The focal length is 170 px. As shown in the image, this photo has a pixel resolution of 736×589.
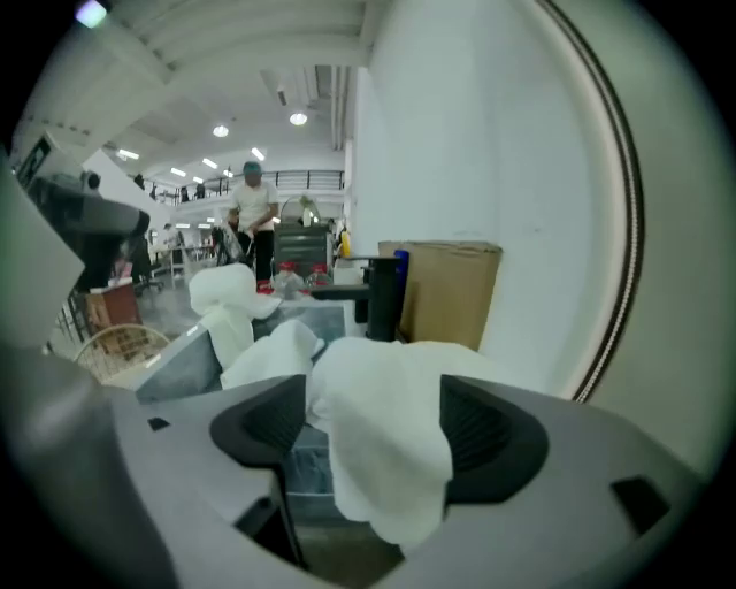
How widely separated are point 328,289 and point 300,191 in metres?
6.79

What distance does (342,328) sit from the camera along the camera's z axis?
0.51 m

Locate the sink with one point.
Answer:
(184,361)

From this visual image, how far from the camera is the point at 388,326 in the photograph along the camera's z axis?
0.985ft

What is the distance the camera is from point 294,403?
73mm

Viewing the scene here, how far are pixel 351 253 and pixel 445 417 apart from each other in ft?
7.40

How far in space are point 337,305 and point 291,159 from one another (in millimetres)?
7085

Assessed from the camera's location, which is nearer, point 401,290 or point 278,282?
point 401,290

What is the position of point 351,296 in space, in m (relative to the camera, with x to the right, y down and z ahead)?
(-0.025, 0.010, 0.288)

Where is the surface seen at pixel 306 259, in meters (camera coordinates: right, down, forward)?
(-0.513, -0.268, 1.427)

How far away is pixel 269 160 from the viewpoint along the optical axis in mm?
4902

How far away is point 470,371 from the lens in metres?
0.13

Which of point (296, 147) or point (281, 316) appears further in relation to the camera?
point (296, 147)

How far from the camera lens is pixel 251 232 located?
1380mm

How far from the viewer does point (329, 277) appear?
1.37 metres

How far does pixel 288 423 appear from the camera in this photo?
0.07 meters

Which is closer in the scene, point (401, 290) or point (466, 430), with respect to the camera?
point (466, 430)
